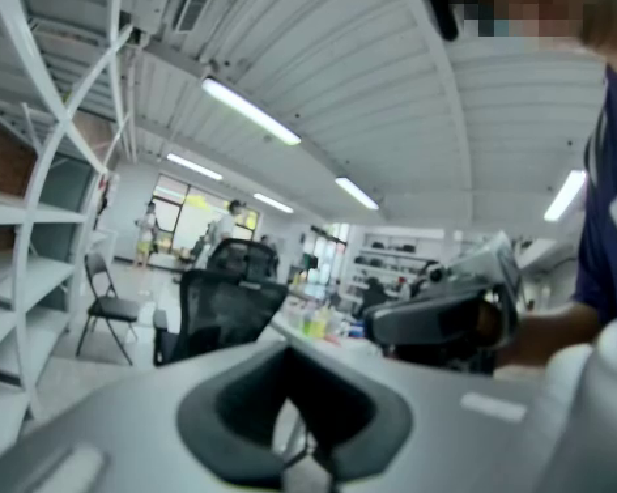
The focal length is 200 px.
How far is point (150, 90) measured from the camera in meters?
1.76

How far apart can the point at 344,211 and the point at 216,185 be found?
327.9cm

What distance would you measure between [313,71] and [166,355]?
251.3cm

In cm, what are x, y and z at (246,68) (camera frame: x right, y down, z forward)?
(-58.5, -182.7, 153.5)

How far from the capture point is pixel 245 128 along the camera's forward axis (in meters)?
2.60

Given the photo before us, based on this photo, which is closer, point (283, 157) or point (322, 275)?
point (283, 157)

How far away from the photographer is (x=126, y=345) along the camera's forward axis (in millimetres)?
1178

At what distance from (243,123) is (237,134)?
325 millimetres

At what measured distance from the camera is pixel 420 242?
4147 mm

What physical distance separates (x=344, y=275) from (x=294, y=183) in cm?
235.8

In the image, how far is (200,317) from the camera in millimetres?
739

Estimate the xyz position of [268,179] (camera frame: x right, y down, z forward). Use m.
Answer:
(-0.884, -1.517, 4.259)

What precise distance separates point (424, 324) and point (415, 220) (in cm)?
480.8

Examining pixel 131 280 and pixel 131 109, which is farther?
pixel 131 280

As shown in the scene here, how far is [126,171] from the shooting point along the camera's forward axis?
11.234ft

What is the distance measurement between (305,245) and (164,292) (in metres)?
3.08

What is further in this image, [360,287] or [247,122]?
[360,287]

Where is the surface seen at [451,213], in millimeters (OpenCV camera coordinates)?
(2960, -657, 3645)

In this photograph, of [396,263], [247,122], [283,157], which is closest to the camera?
[247,122]

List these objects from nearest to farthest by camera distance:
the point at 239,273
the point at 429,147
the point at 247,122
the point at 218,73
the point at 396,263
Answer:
the point at 239,273 → the point at 218,73 → the point at 429,147 → the point at 247,122 → the point at 396,263

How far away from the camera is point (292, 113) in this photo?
216.6 cm

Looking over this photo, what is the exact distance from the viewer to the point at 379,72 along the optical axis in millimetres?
1389

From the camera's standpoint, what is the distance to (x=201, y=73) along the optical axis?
143.2 centimetres
